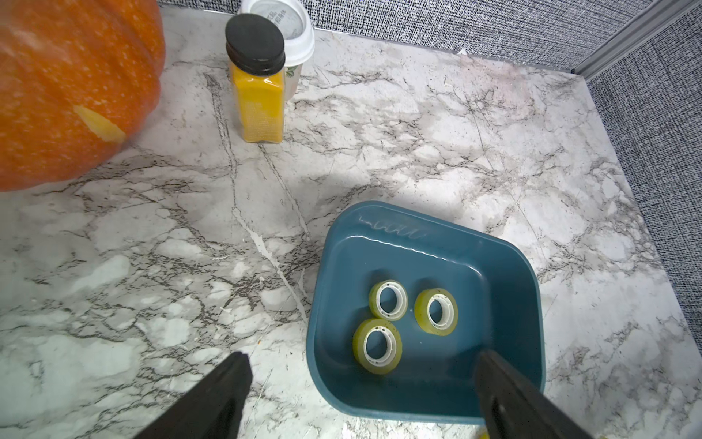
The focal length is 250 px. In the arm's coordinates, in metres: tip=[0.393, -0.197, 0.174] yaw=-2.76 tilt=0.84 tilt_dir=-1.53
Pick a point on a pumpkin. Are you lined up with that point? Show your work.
Pumpkin: at (84, 51)
Going straight down, the gripper lands at: (313, 336)
Error right in the picture ≈ -0.147 m
Error up in the picture ≈ 0.150 m
Picture right, in the arm's axes = (cos(yaw), sin(yaw)) = (cos(-2.76), sin(-2.76)) = (-0.928, -0.372)
Picture up, in the arm's axes = (-sin(yaw), cos(yaw)) = (0.372, -0.928)
Move = error right * picture right + error up * picture up = -0.147 * (-0.928, -0.372) + 0.150 * (0.372, -0.928) = (0.192, -0.085) m
New position = tip + move = (0.393, -0.197) + (0.192, -0.085) = (0.585, -0.282) m
Length of the move = sqrt(0.192^2 + (-0.085)^2) = 0.210 m
Lined up (within 0.02 m)? 0.210 >= 0.02, so no
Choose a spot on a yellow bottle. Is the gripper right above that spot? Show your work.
Yellow bottle: at (254, 37)
Going straight down, the gripper lands at: (313, 336)
Error right in the picture ≈ -0.061 m
Error up in the picture ≈ 0.196 m
Picture right, in the arm's axes = (cos(yaw), sin(yaw)) = (cos(-2.76), sin(-2.76)) = (-0.928, -0.372)
Picture up, in the arm's axes = (-sin(yaw), cos(yaw)) = (0.372, -0.928)
Move = error right * picture right + error up * picture up = -0.061 * (-0.928, -0.372) + 0.196 * (0.372, -0.928) = (0.130, -0.159) m
New position = tip + move = (0.393, -0.197) + (0.130, -0.159) = (0.523, -0.356) m
Length of the move = sqrt(0.130^2 + (-0.159)^2) = 0.205 m
Lined up (within 0.02 m)? 0.205 >= 0.02, so no
